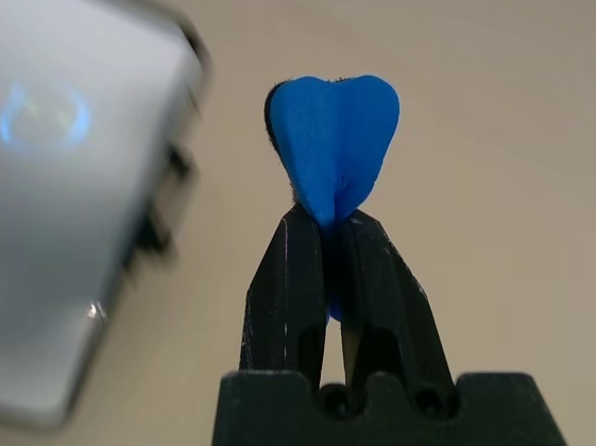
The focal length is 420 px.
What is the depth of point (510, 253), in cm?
34.6
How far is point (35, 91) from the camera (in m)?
0.177
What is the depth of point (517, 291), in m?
0.330
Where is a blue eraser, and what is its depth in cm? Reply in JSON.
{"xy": [333, 126], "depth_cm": 11.0}
